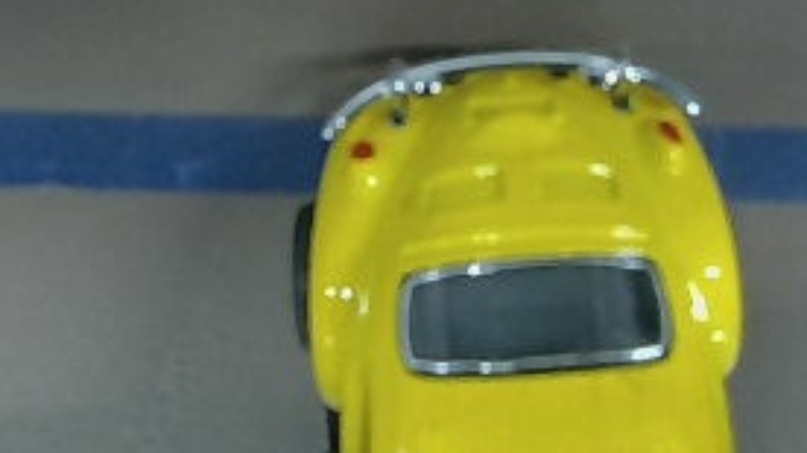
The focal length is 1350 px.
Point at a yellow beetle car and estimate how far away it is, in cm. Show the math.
Pixel: (518, 290)
Edges: (329, 406), (727, 404)
Size in the image = sqrt((727 - 329)**2 + (406 - 404)**2) = 398 px
Actual size ~ 3.9 cm
Distance = focal length * actual size / size in the image = 1350 * 3.9 / 398 = 13.2 cm
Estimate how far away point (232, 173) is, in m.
0.170
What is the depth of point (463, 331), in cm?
13.0
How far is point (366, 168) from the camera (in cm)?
14.2
